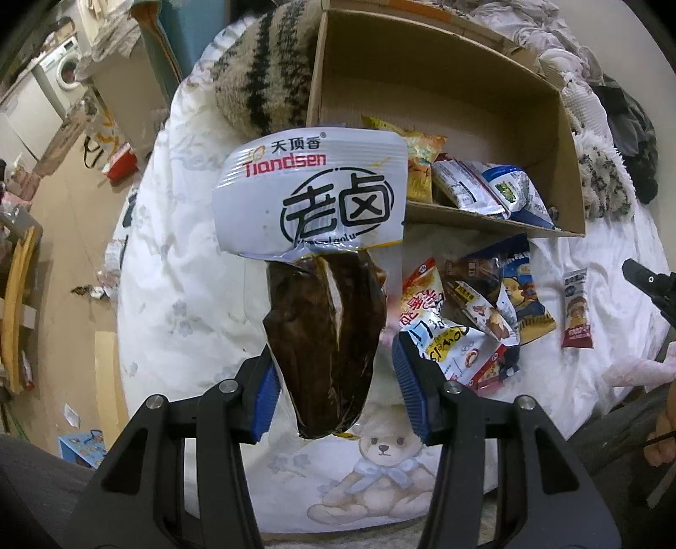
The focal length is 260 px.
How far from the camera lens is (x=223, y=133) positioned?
26.5cm

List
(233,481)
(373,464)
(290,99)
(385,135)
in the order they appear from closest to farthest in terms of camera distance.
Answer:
1. (233,481)
2. (385,135)
3. (373,464)
4. (290,99)

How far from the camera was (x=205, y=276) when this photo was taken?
0.671 ft

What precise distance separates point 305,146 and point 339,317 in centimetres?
6.2

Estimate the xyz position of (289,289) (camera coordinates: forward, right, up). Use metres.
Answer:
(0.091, -0.018, -0.007)

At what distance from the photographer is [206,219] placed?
0.733 ft

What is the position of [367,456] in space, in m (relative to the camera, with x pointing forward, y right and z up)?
(0.165, 0.022, -0.145)

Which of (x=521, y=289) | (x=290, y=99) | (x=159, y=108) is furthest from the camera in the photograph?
(x=159, y=108)

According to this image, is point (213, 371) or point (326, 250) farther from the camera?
point (213, 371)

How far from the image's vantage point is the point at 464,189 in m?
0.202

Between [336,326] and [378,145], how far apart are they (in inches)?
2.67

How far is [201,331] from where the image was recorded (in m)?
0.191

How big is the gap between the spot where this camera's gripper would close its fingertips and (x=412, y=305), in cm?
6.9

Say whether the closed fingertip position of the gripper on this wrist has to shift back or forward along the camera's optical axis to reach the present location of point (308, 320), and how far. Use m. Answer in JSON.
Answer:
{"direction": "back", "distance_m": 0.039}

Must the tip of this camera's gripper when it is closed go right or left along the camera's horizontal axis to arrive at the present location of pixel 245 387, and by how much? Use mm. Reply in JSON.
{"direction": "left", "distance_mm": 31}

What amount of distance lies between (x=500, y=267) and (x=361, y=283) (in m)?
0.168

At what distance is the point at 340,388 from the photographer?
0.319 ft

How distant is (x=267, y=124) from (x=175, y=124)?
193 millimetres

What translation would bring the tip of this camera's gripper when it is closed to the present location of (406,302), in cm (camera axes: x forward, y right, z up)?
(4.9, 4.8, 1.2)

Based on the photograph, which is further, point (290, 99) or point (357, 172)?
point (290, 99)

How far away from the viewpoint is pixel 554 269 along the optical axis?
241 millimetres

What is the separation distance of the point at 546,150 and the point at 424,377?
321 millimetres

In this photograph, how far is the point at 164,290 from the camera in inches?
7.76

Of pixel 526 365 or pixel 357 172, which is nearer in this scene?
pixel 357 172

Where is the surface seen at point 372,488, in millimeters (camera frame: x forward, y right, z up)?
(154, 27, -175)

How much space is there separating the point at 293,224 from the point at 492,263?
191mm

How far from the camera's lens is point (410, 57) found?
0.197 meters
